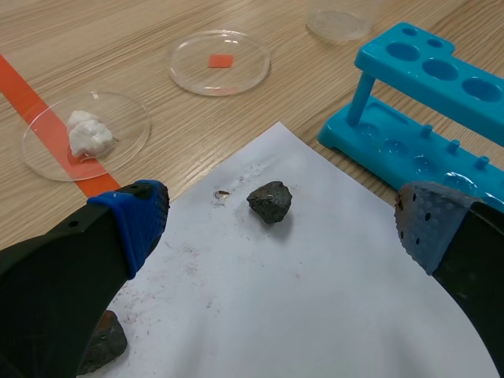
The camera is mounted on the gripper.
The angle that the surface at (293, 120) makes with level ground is 0 deg.
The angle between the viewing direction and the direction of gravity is 35 deg.
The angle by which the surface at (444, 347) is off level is 1 deg.
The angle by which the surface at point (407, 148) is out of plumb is 89 deg.
